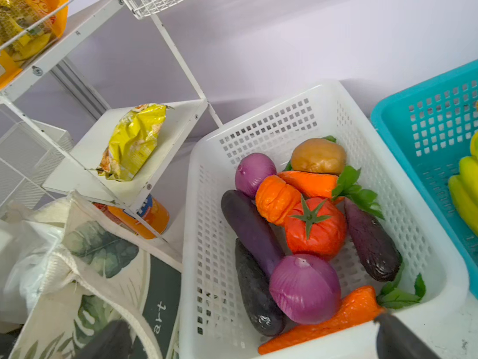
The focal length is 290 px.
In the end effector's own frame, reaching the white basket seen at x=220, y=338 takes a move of 1.1 inches to the left, 8.5 inches down and 5.6 inches forward.
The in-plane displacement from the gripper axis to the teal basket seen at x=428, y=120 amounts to 9.4 inches to the right and 1.4 inches down.
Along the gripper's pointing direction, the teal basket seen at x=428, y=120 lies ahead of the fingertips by 11.9 inches.
